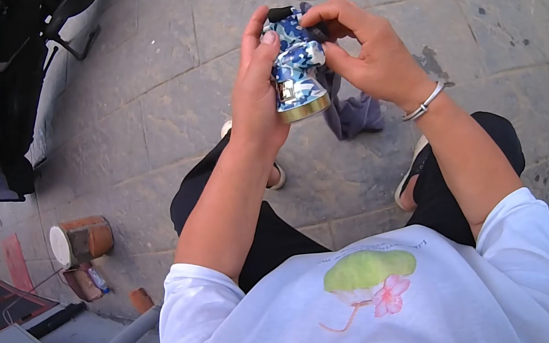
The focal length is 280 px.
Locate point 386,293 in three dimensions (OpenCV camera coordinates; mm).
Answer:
(109, 124, 243)

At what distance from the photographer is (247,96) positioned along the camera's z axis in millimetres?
243

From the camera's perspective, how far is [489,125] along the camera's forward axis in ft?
1.04

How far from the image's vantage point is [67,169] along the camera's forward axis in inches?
44.93

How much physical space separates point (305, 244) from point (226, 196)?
0.27 meters

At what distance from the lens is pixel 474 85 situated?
2.096ft

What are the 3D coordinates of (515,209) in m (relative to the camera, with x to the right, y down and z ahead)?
(0.256, 0.043, 0.213)

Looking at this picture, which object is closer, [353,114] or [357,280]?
[357,280]

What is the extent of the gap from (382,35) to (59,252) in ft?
3.94

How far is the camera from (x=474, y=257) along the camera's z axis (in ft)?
0.73

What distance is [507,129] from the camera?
30.5 cm

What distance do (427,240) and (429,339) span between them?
17.4 cm

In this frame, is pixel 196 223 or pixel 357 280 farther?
pixel 196 223

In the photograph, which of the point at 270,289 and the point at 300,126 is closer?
the point at 270,289

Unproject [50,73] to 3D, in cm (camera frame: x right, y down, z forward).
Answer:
(-136.6, -57.0, 118.9)

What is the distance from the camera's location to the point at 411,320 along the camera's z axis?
0.646 feet

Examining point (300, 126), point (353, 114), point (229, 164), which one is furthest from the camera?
point (300, 126)

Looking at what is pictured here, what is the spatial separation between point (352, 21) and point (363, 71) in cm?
4.6

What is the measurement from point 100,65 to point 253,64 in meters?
1.19

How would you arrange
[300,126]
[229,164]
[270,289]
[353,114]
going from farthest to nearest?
[300,126] → [353,114] → [270,289] → [229,164]

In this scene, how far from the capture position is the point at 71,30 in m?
1.11

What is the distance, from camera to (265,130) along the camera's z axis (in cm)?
25.7

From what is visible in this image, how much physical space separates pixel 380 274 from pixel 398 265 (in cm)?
2.1
